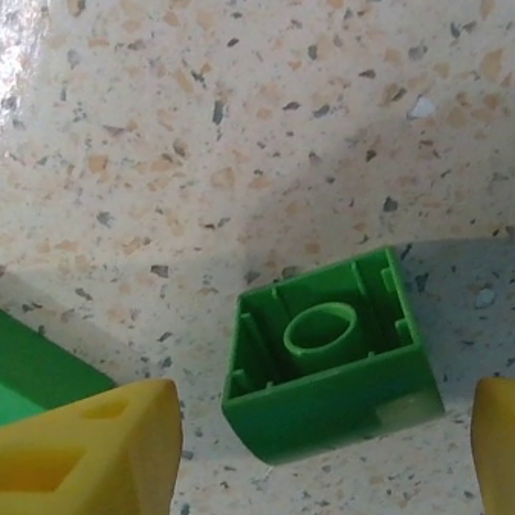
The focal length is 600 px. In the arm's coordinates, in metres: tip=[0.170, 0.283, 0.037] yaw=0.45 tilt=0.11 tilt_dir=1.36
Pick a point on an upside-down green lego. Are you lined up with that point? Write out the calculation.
Upside-down green lego: pixel (330, 373)
Where the gripper would land: (325, 408)
Gap right in the image ~ 0.000 m
Gap up in the image ~ 0.008 m
Image right, in the arm's axes = (cos(yaw), sin(yaw)) = (cos(0.45), sin(0.45)) = (0.900, 0.435)
Image up, in the arm's axes = (-sin(yaw), cos(yaw)) = (-0.435, 0.900)
Move = gap right * image right + gap up * image up = 0.000 * (0.900, 0.435) + 0.008 * (-0.435, 0.900) = (-0.003, 0.007) m
Goal = tip + move = (0.170, 0.283) + (-0.003, 0.007) = (0.167, 0.290) m
Length of the move = sqrt((-0.003)**2 + 0.007**2) = 0.008 m
Lined up (within 0.02 m)? 0.008 < 0.02, so yes
